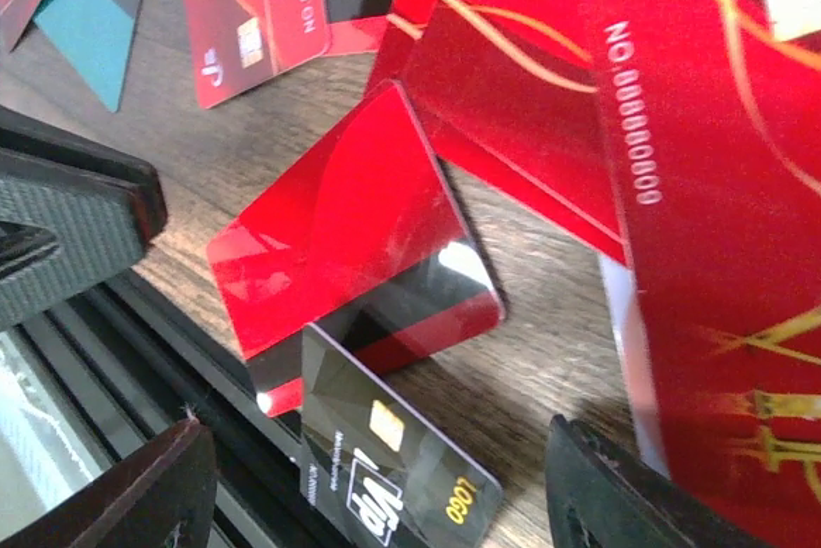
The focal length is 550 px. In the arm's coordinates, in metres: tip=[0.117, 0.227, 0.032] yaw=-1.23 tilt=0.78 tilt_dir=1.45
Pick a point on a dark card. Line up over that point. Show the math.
Dark card: pixel (385, 476)
Spot straight below the gripper: (454, 414)
Error right in the picture ~ -0.018 m
Error up in the picture ~ -0.021 m
Picture right, in the arm's axes = (cos(yaw), sin(yaw)) = (cos(-1.23), sin(-1.23)) = (0.334, -0.942)
Picture up, in the arm's axes = (-sin(yaw), cos(yaw)) = (0.942, 0.334)
Move = error right * picture right + error up * picture up = -0.018 * (0.334, -0.942) + (-0.021) * (0.942, 0.334) = (-0.026, 0.010) m
Goal = tip + move = (0.117, 0.227) + (-0.026, 0.010) = (0.091, 0.237) m
Length of the move = sqrt((-0.026)**2 + 0.010**2) = 0.028 m
Lined up already (within 0.02 m)? 0.028 >= 0.02, so no
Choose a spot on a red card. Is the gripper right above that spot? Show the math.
Red card: pixel (710, 72)
Spot straight below the gripper: (454, 414)
Error right in the picture ~ 0.043 m
Error up in the picture ~ 0.061 m
Picture right, in the arm's axes = (cos(yaw), sin(yaw)) = (cos(-1.23), sin(-1.23)) = (0.334, -0.942)
Picture up, in the arm's axes = (-sin(yaw), cos(yaw)) = (0.942, 0.334)
Move = error right * picture right + error up * picture up = 0.043 * (0.334, -0.942) + 0.061 * (0.942, 0.334) = (0.072, -0.020) m
Goal = tip + move = (0.117, 0.227) + (0.072, -0.020) = (0.189, 0.207) m
Length of the move = sqrt(0.072**2 + (-0.020)**2) = 0.075 m
Lined up (within 0.02 m)? 0.075 >= 0.02, so no
